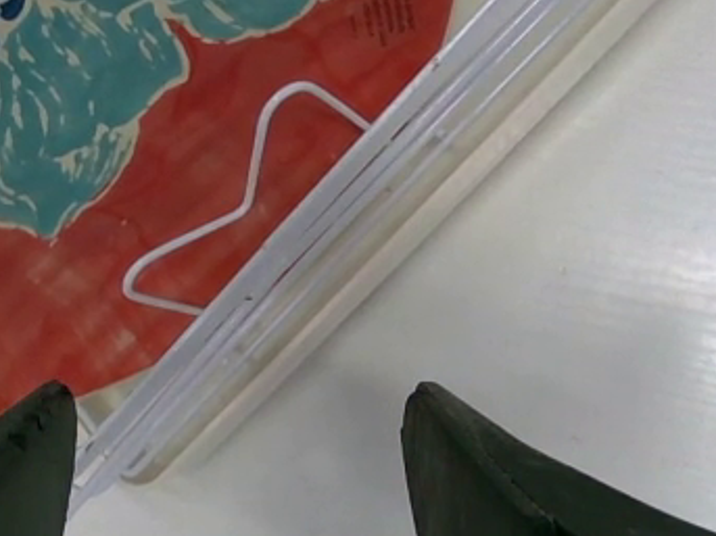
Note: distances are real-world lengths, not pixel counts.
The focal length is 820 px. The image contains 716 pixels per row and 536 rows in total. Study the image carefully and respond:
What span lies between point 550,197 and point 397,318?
72mm

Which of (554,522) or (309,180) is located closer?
(554,522)

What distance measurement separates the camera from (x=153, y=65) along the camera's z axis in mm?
210

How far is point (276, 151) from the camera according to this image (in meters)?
0.25

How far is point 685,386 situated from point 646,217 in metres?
0.06

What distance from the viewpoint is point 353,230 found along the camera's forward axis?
282 millimetres

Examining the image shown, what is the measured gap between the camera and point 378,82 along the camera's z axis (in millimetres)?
253

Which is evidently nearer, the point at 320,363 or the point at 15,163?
the point at 15,163

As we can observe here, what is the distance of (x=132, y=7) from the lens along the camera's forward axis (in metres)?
0.19

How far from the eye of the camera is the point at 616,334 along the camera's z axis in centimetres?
29.7

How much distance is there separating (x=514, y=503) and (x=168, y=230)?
183 mm

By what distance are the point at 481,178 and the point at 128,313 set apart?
132 millimetres

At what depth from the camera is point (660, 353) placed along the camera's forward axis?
0.29 m

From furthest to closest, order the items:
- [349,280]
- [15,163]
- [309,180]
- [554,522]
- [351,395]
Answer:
[351,395], [349,280], [309,180], [15,163], [554,522]

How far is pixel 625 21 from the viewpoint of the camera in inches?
11.15

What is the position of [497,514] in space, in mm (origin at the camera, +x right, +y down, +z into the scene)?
(16, 28, 96)

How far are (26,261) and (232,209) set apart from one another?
0.07 metres

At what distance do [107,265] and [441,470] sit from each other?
0.16 metres

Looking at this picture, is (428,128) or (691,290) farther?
(691,290)

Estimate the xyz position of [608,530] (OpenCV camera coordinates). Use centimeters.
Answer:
(2.4, 2.6, 8.3)

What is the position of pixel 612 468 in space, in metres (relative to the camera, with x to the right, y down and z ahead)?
(0.086, 0.069, 0.294)

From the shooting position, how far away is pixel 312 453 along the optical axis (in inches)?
12.95

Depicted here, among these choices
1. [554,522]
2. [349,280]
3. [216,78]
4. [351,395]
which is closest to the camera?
[554,522]
